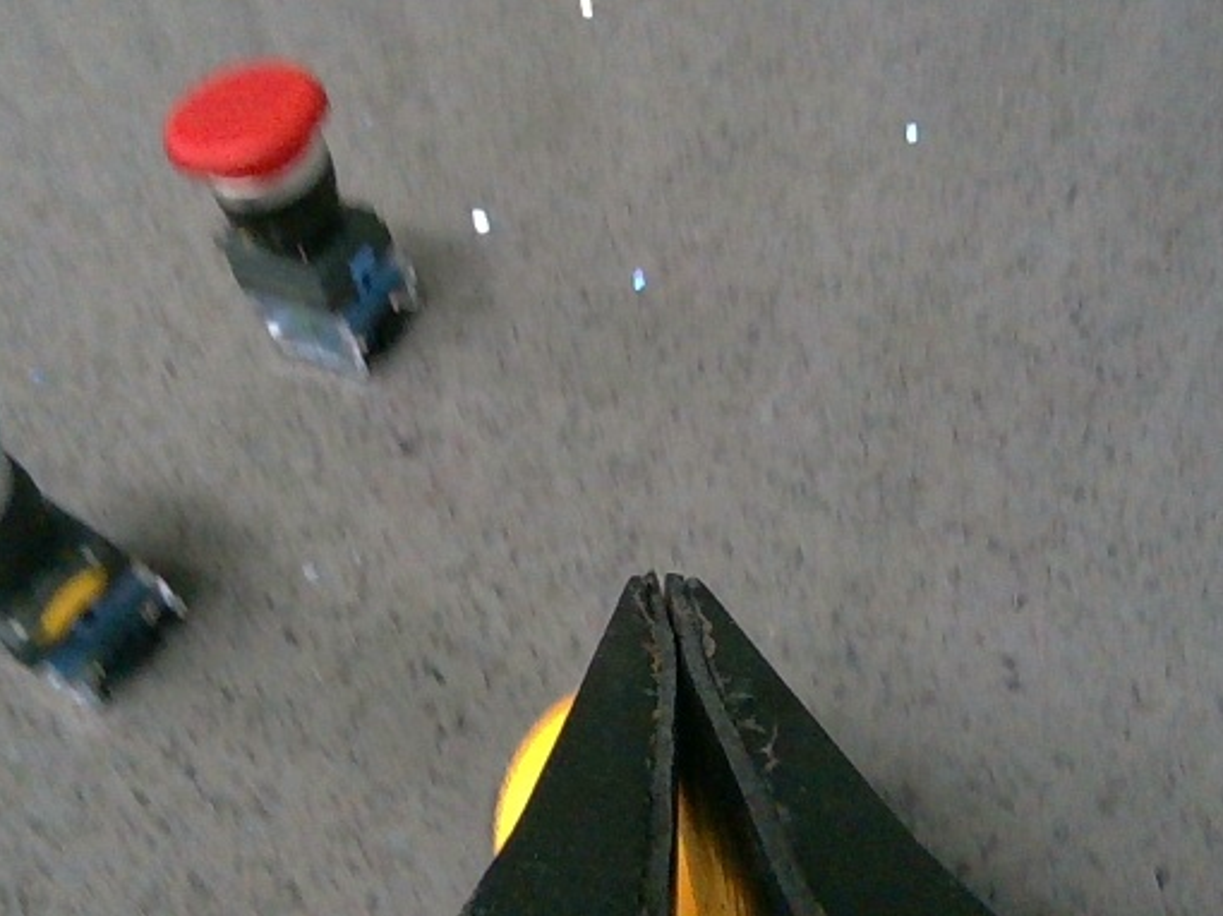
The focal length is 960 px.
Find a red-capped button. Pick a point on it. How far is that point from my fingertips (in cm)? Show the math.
Where the fingertips would meet: pixel (627, 607), depth ≈ 10.0 cm
Red-capped button: pixel (245, 123), depth ≈ 20.7 cm
Forward = object depth - fingertip depth = 20.7 - 10.0 = 10.7 cm
Right of the fingertips ≈ -7.4 cm
Down from the fingertips ≈ -8.1 cm
Straight-line distance = √(forward² + right² + down²) = √(10.7² + (-7.4)² + (-8.1)²) = 15.3 cm
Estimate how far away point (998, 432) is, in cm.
21.7
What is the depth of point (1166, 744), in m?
0.173
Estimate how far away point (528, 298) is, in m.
0.264
